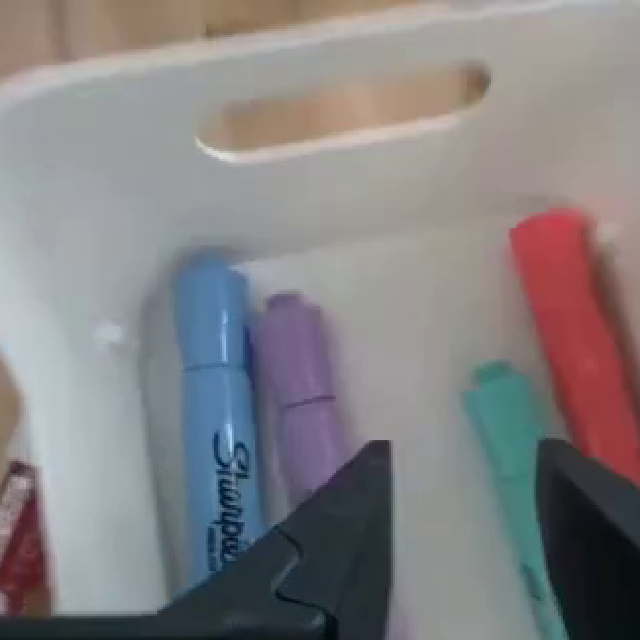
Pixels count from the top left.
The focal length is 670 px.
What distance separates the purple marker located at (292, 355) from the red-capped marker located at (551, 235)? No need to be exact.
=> ~7 centimetres
